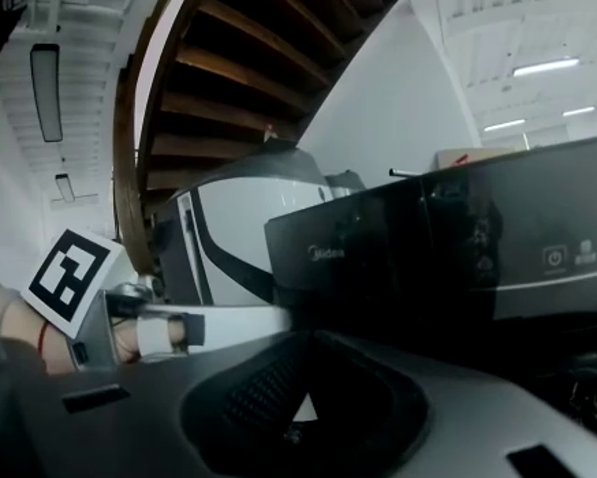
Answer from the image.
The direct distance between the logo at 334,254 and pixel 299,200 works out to thirty-nine centimetres.
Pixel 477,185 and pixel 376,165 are one hundred fifty-nine centimetres apart.
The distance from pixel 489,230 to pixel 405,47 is one hundred ninety-seven centimetres.
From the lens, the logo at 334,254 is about twenty centimetres away.
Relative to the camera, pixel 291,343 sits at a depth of ten centimetres.
